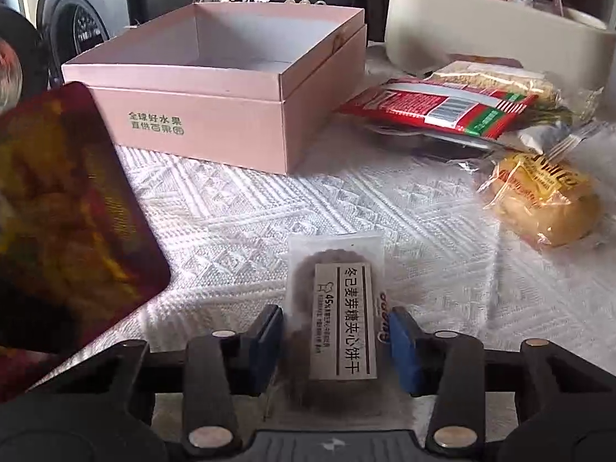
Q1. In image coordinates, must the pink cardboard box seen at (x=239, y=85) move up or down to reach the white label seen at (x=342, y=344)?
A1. down

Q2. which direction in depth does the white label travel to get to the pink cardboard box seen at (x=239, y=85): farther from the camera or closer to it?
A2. farther

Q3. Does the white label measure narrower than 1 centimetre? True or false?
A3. False

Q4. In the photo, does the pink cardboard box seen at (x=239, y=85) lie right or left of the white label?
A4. left

